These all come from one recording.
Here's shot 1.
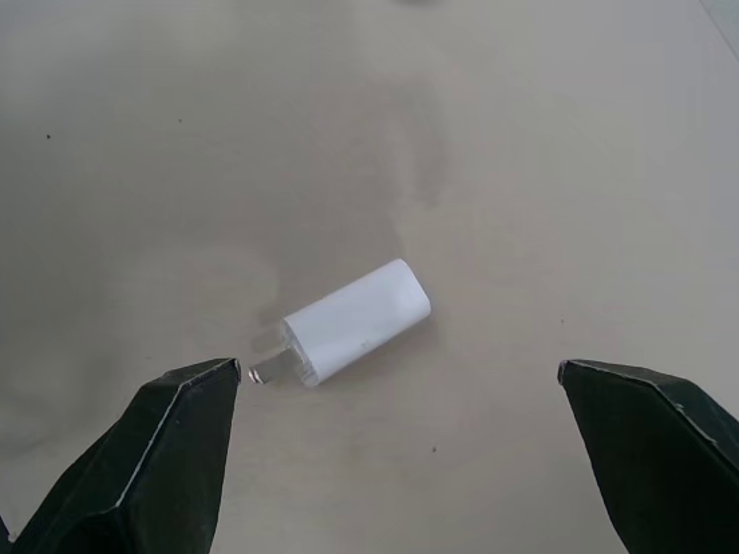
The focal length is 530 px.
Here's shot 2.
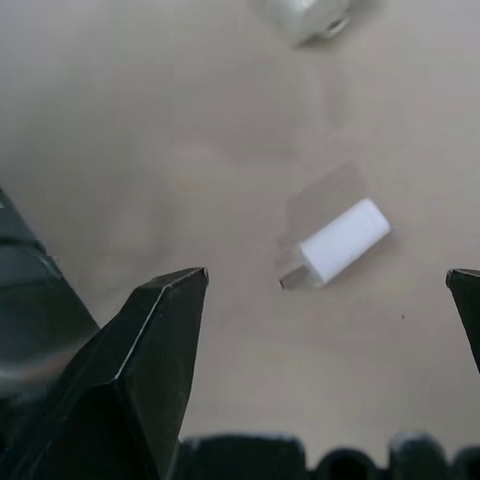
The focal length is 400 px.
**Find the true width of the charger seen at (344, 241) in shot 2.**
2.2 cm

